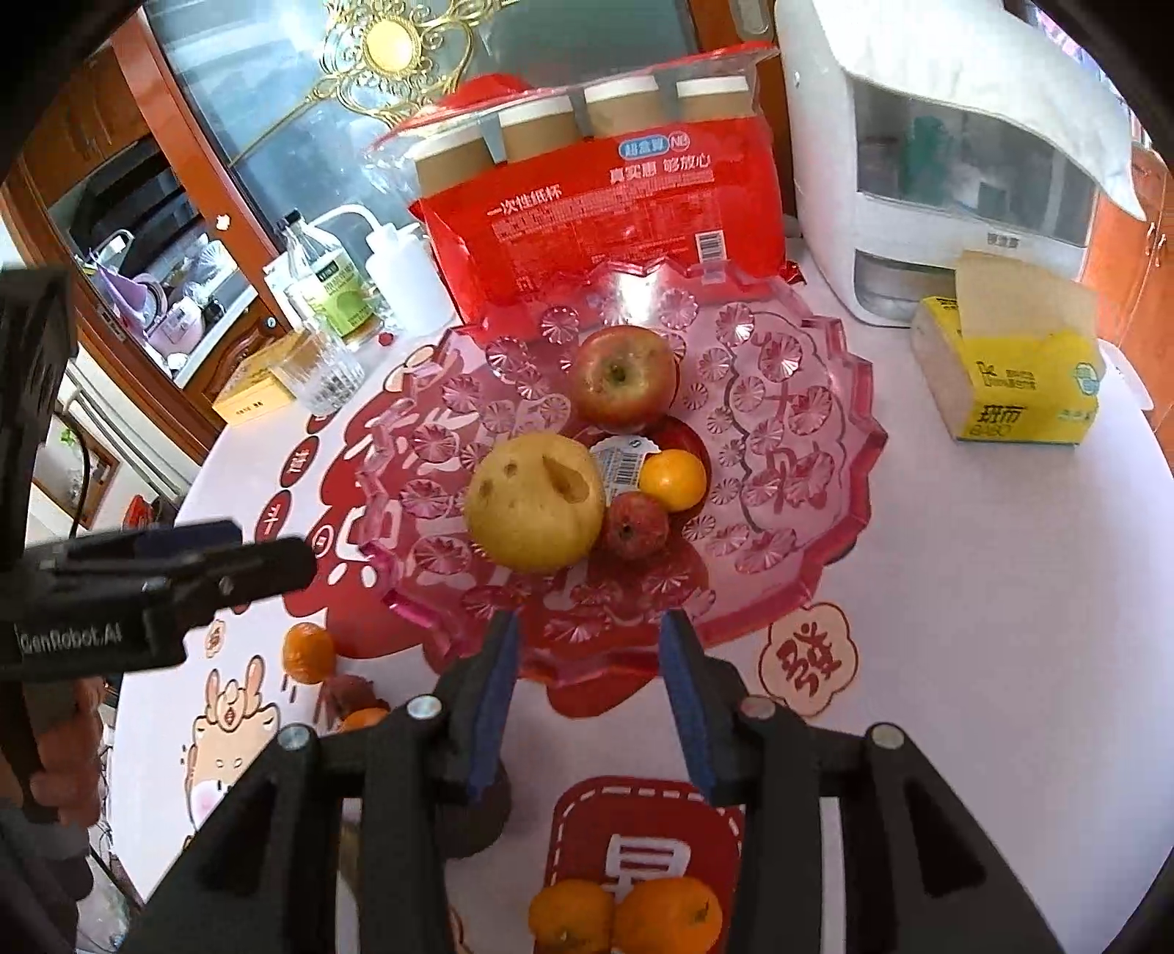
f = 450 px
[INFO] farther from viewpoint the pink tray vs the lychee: The lychee.
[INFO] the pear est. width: 6.4 cm.
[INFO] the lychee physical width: 3.2 cm.
